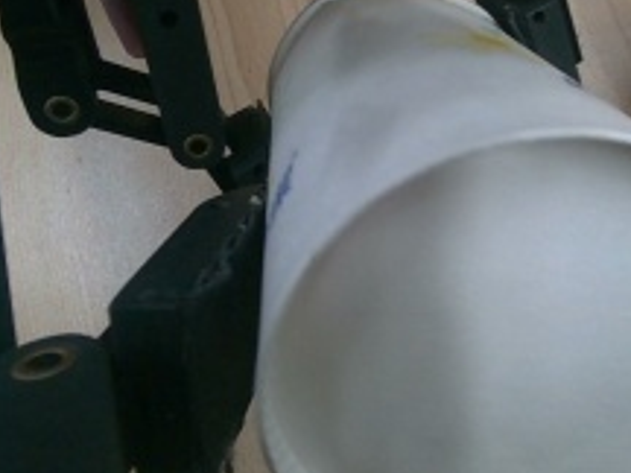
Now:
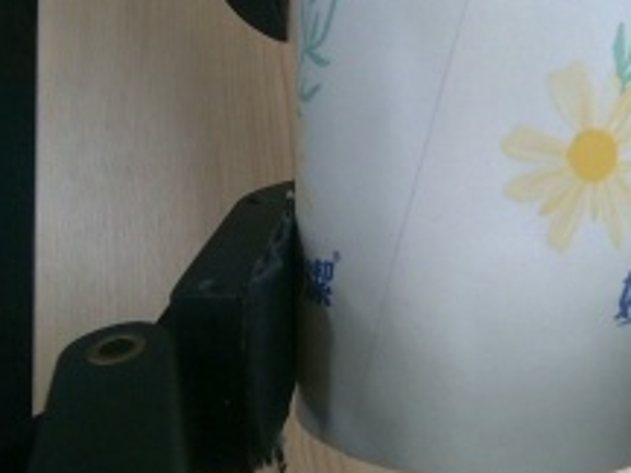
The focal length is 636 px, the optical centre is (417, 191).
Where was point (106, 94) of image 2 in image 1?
[64, 158]
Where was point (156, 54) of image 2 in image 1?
hidden
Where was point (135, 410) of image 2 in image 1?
on the gripper
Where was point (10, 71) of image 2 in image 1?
out of view
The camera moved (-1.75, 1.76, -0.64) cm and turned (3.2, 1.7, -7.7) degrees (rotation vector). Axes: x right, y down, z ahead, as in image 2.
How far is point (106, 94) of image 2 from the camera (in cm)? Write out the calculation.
Match in image 1: (64, 158)
Lens distortion: small
Without the rotation = (64, 158) rotated by (-3.2, -1.7, 7.7) degrees = (46, 144)
Shift in x = 46 − 106 = -60 px
Pixels from centre = 46 − 417 = -371 px
Depth = (focal length × move right − pixels from centre × move ahead) ÷ shift = (636 × (-1.75) − (-371) × (-0.64)) ÷ (-60) = (-1113 − 237.44) ÷ (-60) = -1350.44 ÷ (-60) = 22.5 cm
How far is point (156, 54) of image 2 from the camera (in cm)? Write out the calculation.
Match in image 1: hidden, so can't triangulate
Depth by eye ≈ 22.3 cm
